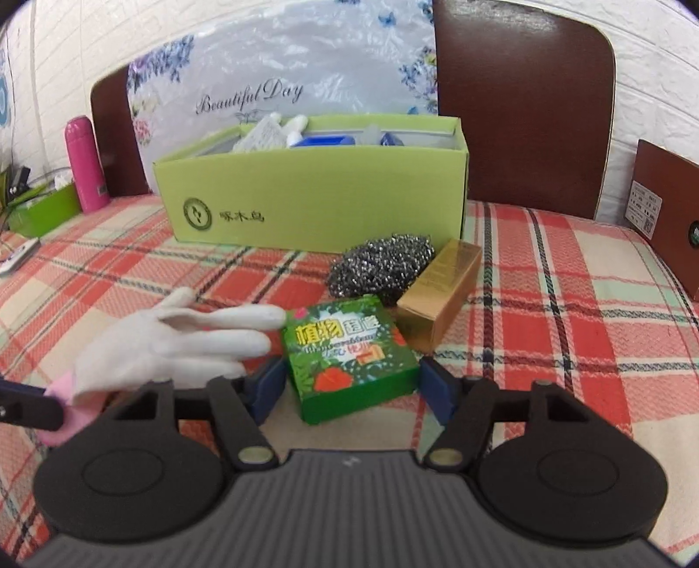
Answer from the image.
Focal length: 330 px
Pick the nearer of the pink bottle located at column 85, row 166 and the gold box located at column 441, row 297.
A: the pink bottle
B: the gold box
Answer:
B
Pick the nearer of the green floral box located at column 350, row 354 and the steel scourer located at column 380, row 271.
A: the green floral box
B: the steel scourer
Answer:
A
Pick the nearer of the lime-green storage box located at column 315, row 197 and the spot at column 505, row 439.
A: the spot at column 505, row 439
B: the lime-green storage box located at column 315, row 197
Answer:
A
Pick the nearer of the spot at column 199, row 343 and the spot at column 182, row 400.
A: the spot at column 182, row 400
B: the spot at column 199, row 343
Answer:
A
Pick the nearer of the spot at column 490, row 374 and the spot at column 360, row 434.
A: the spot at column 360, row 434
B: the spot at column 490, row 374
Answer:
A
